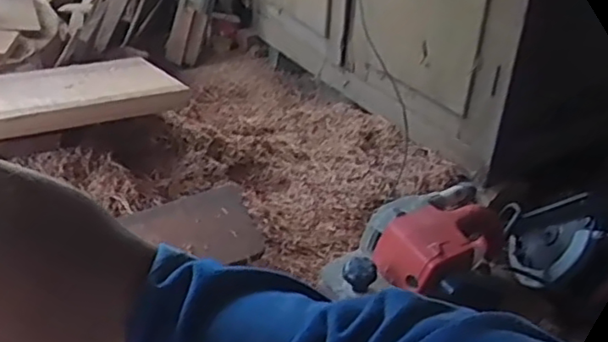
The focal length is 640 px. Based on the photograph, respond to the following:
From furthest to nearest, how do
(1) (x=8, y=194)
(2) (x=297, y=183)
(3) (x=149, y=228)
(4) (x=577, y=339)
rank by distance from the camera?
1. (2) (x=297, y=183)
2. (4) (x=577, y=339)
3. (3) (x=149, y=228)
4. (1) (x=8, y=194)

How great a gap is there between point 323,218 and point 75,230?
953 mm

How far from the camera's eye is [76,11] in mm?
2293

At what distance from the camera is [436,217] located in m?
1.021

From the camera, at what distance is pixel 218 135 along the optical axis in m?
1.369

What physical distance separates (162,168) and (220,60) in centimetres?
84.3

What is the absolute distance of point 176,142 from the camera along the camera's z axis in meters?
1.286

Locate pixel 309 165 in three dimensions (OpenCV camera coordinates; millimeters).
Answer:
(12, -12, 1409)

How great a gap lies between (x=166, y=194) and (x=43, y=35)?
1076 mm

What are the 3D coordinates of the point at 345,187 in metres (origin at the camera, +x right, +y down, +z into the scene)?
(0.087, 0.034, 1.340)

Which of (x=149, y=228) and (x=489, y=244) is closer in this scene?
(x=149, y=228)

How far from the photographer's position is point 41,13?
2.059 meters

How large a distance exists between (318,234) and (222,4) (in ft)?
3.641

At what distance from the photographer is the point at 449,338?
279 mm

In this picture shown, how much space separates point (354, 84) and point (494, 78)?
1.463ft

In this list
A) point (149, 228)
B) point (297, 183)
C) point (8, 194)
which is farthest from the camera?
point (297, 183)

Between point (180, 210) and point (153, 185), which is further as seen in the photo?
point (153, 185)

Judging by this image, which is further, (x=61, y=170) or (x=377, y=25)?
(x=377, y=25)

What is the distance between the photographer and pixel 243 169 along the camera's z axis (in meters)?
1.323

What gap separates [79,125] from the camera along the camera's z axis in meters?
1.118

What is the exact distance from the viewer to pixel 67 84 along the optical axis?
46.25 inches

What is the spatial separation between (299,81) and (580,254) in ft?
3.140

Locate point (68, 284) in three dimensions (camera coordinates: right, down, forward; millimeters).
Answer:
(-113, 54, 309)
